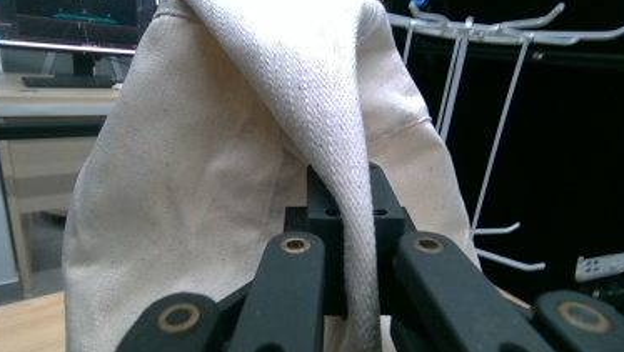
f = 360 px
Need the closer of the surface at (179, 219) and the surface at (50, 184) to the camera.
the surface at (179, 219)

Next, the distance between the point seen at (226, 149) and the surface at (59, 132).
about 106.2cm

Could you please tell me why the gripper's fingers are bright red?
They're actually black, not red.

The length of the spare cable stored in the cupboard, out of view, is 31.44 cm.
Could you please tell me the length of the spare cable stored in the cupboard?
It is 31.44 cm.

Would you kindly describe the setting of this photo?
It appears to be an indoor workspace, such as an office or lab, with desks.

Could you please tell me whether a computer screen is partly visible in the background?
Yes, it is.

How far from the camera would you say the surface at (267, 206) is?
about 15.5cm

